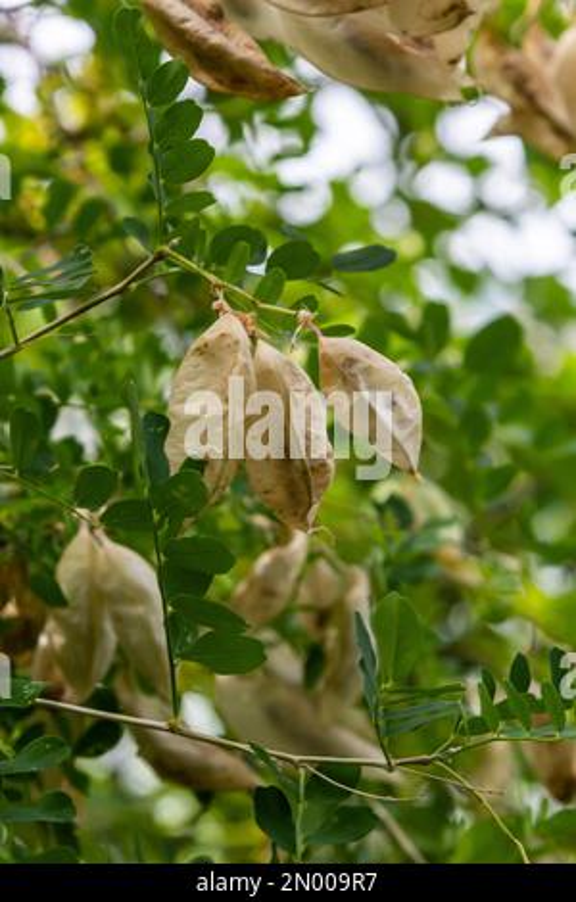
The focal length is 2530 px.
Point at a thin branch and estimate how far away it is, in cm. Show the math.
Position in the image: (488, 810)
Edge pixels: (444, 762), (530, 862)
Apparent span = √((530 - 444)² + (862 - 762)²) = 132 px
Actual span ≈ 4.3 cm
Distance = focal length · actual span / apparent span = 2530 · 4.3 / 132 = 82.4 cm
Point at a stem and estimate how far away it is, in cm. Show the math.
Position in the image: (164, 615)
Edge pixels: (148, 494), (177, 716)
Apparent span = √((177 - 148)² + (716 - 494)²) = 224 px
Actual span ≈ 7.2 cm
Distance = focal length · actual span / apparent span = 2530 · 7.2 / 224 = 81.3 cm
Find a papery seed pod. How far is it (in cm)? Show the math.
Position in the image: (288, 442)
Edge pixels: (279, 352), (298, 528)
Apparent span = √((298 - 279)² + (528 - 352)²) = 177 px
Actual span ≈ 5.4 cm
Distance = focal length · actual span / apparent span = 2530 · 5.4 / 177 = 77.2 cm
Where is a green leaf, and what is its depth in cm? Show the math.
Position in the image: (367, 664)
Edge pixels: (360, 615), (375, 716)
Apparent span = √((375 - 360)² + (716 - 615)²) = 102 px
Actual span ≈ 3.4 cm
Distance = focal length · actual span / apparent span = 2530 · 3.4 / 102 = 84.3 cm
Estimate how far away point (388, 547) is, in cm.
104.4
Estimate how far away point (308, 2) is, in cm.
80.1
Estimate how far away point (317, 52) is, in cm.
83.8
